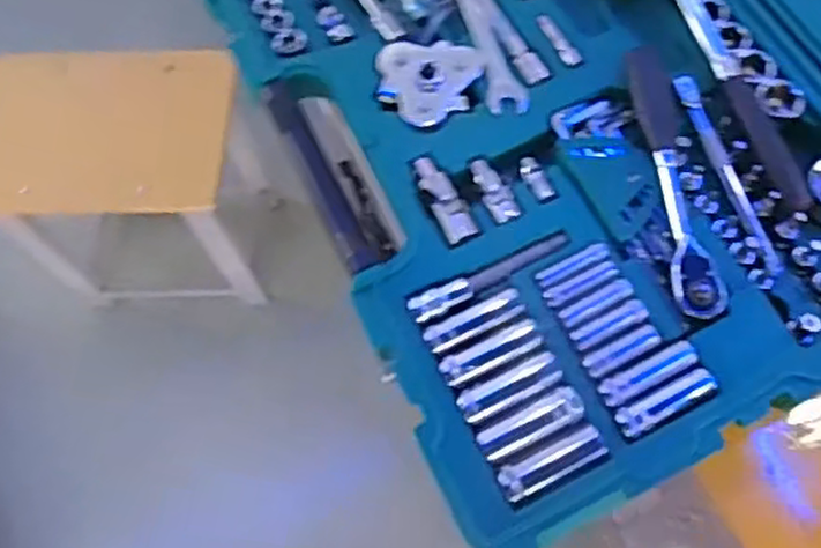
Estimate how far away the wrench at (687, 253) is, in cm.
58.4
